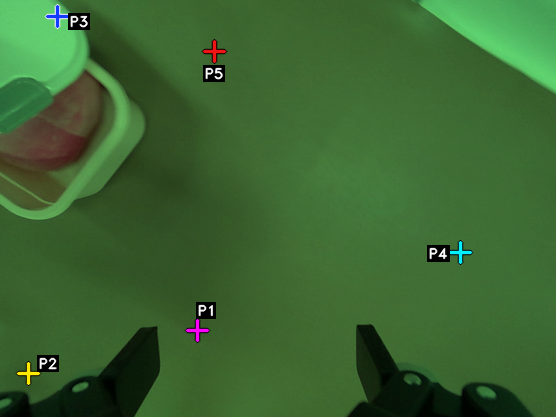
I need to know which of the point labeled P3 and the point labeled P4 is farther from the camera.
point labeled P4
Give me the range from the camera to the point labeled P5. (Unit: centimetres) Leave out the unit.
57.4
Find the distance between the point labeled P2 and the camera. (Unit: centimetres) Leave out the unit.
64.5
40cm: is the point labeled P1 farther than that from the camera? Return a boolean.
true
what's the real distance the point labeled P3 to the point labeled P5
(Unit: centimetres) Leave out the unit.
22.5
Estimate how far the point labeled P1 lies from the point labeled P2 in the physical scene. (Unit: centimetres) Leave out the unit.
34.5
